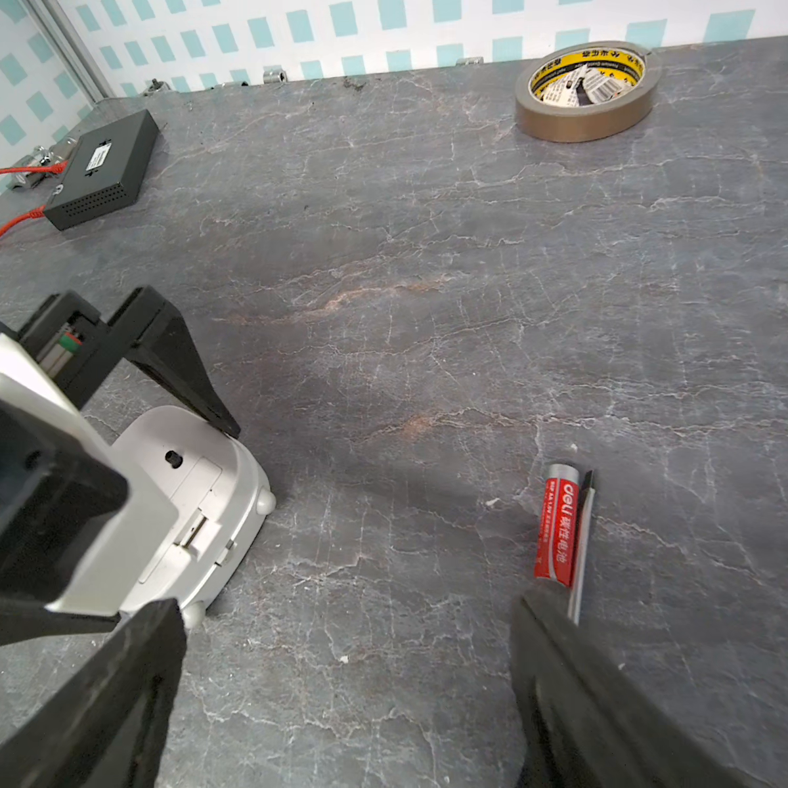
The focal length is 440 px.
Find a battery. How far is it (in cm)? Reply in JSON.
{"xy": [557, 534], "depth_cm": 18.7}
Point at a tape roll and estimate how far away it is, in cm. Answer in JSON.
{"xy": [547, 88], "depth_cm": 36.3}
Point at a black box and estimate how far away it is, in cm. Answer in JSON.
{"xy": [101, 184], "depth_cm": 47.9}
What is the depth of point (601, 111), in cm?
32.1
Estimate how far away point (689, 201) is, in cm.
27.8
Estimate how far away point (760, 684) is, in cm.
15.6
